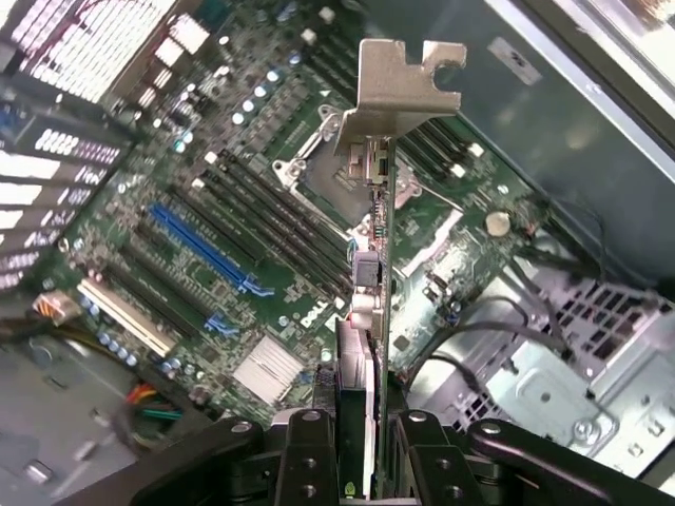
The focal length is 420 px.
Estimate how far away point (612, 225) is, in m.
0.282
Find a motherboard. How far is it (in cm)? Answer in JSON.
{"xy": [205, 266], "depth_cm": 33.2}
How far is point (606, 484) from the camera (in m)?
0.080
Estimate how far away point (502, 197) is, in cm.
32.9
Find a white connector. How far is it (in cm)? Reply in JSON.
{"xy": [107, 299], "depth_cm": 32.2}
